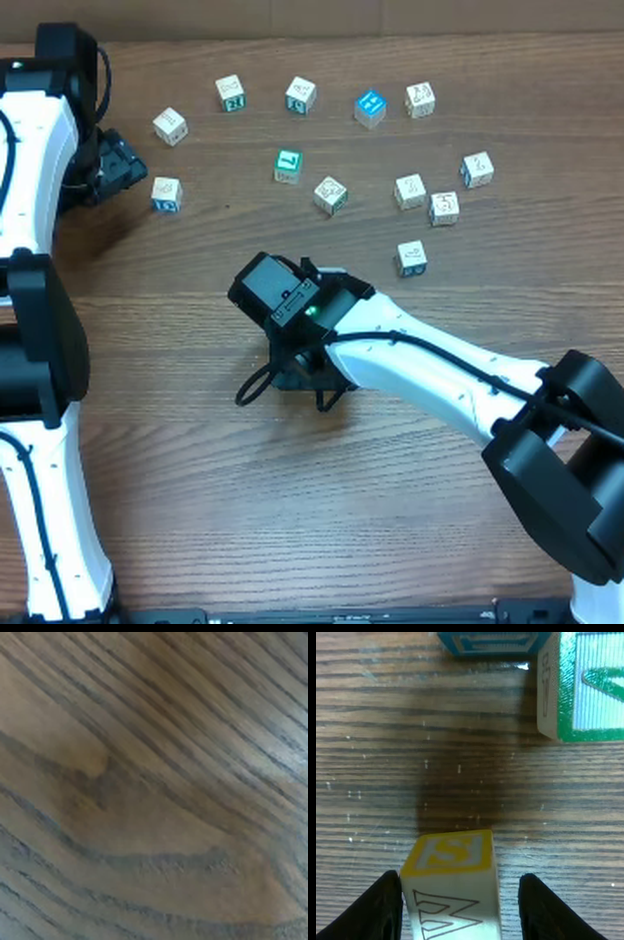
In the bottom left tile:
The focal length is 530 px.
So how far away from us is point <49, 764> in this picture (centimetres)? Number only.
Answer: 13.9
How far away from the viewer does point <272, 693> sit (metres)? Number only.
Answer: 0.135
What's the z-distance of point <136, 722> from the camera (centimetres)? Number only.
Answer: 13.7
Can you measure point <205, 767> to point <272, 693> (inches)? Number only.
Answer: 0.9
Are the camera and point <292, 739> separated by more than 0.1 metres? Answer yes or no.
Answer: yes
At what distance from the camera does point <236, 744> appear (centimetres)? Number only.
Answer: 13.7
